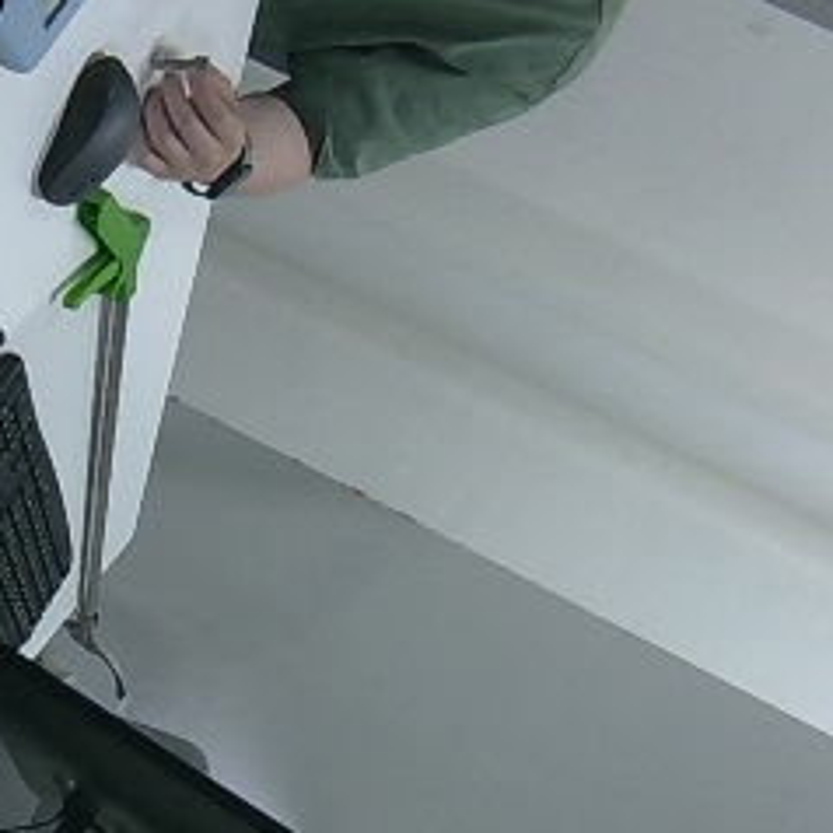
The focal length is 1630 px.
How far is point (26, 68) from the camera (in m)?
0.964
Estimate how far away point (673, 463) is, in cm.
261.0
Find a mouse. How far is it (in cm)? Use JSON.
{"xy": [99, 120], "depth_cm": 111.9}
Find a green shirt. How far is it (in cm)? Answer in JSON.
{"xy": [435, 1], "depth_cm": 142.8}
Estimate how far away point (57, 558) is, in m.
1.583
